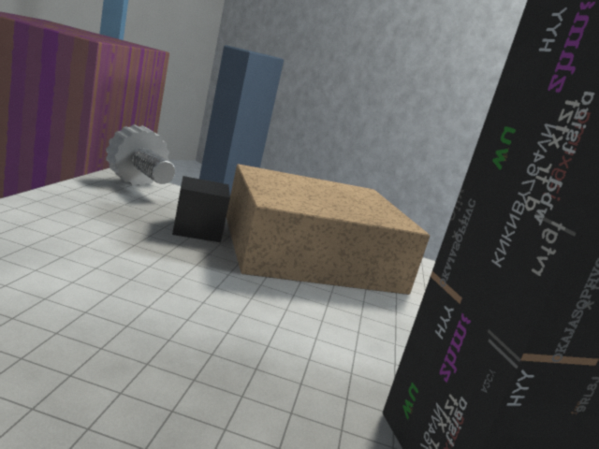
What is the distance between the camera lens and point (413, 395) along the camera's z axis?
0.194m

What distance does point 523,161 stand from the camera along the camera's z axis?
15.6cm

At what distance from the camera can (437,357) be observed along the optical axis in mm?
183

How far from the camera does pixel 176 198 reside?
0.421m

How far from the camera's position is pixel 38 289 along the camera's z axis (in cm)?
24.2

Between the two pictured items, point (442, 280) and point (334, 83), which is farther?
point (334, 83)

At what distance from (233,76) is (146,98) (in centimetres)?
76.6

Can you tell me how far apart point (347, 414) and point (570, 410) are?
0.084 meters

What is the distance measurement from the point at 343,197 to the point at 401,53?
2672 mm

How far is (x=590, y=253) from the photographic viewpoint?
138mm

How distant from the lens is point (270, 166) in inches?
142.04

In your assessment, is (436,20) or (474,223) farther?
(436,20)

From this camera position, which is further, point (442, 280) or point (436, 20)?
point (436, 20)

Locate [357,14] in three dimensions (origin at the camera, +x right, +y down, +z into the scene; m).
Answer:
(0.343, -1.251, 3.014)

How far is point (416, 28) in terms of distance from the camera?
2744mm

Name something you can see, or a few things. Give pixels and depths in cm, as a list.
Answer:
- bolt (139, 156): 40.9 cm
- block (201, 210): 34.2 cm

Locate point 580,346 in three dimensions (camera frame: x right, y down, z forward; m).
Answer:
(0.084, 0.036, 0.150)

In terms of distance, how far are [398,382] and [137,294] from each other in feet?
0.452
